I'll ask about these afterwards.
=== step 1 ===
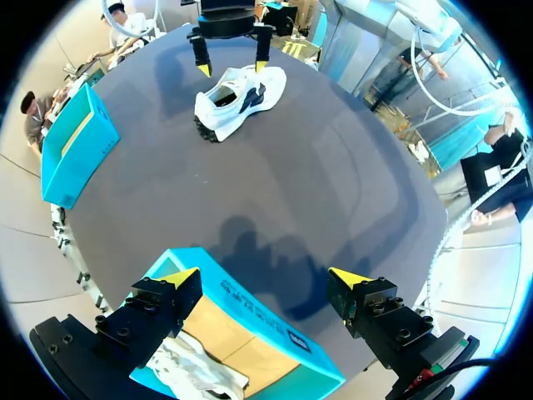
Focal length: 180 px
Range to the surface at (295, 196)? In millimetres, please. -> Its depth is about 371 mm.
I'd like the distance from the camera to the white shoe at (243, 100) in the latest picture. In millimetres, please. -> 331 mm.
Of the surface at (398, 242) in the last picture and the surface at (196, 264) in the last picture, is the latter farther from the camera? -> No
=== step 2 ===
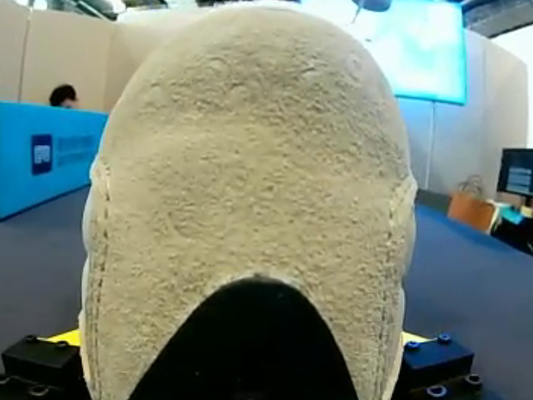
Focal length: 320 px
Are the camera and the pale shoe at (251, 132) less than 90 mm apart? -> Yes
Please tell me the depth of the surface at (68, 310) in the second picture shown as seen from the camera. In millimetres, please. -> The surface at (68, 310) in the second picture shown sits about 152 mm away.
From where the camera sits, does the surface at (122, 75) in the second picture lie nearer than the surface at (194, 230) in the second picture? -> No
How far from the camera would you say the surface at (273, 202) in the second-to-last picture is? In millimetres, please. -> It's about 364 mm away.
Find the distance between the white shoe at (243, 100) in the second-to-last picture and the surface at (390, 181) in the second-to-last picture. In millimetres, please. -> Somewhere around 438 mm.
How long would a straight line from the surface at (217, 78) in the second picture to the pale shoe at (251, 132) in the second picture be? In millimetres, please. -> They're about 16 mm apart.
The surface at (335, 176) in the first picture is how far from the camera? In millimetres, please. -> Somewhere near 389 mm.
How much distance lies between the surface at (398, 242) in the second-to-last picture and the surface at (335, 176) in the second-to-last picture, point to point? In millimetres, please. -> Just about 261 mm.
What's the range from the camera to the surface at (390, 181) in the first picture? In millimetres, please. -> Roughly 405 mm.
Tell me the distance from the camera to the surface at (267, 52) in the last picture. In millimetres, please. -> Roughly 71 mm.
